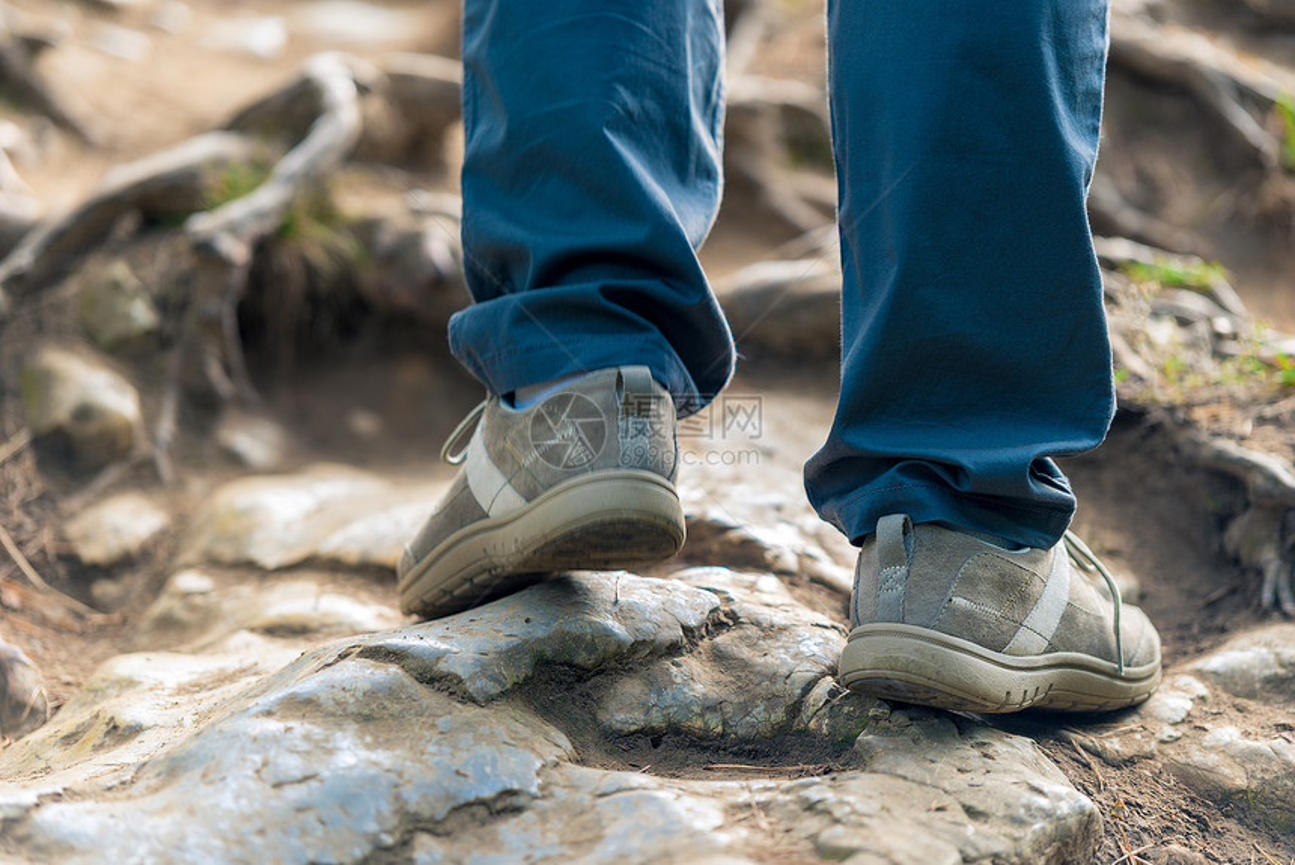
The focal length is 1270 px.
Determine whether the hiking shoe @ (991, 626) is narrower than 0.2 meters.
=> Yes
